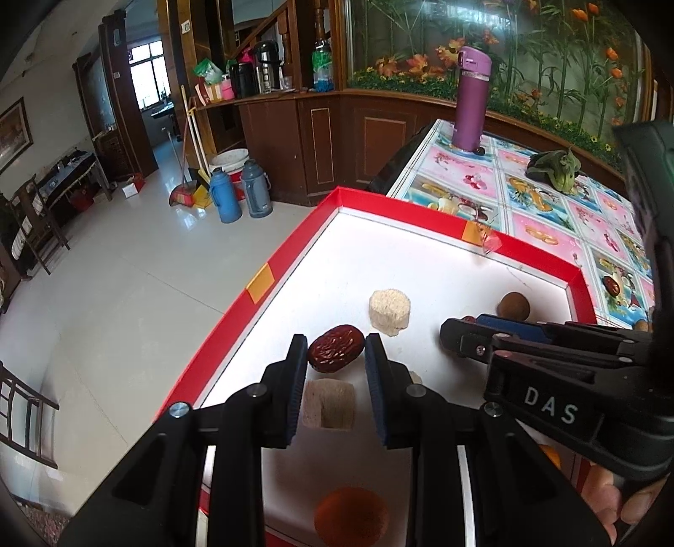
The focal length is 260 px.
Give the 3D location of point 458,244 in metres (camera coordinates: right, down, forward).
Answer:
(0.113, -0.030, 0.214)

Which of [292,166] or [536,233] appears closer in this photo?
[536,233]

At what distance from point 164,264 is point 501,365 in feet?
5.462

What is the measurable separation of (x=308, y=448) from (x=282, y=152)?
1.529 meters

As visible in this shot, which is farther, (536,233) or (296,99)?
(296,99)

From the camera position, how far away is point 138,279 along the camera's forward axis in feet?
4.112

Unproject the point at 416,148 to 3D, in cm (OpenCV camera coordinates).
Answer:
(13.8, -21.7, 38.3)

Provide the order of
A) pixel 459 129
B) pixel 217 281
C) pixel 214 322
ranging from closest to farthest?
pixel 459 129
pixel 214 322
pixel 217 281

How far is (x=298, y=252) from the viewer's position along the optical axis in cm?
20.1

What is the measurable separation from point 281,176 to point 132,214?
158.3 cm

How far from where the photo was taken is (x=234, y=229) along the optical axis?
1500mm

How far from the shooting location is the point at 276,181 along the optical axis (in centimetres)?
154.8

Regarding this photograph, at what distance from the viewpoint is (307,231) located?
0.206 metres

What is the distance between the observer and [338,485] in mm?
101

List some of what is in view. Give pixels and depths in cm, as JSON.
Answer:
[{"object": "red date", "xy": [335, 353], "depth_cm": 11.3}, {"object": "red-rimmed tray", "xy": [290, 261], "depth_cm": 19.4}]

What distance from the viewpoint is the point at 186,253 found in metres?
1.379

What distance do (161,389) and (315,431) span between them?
1065 mm

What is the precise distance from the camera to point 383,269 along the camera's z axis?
0.655 ft
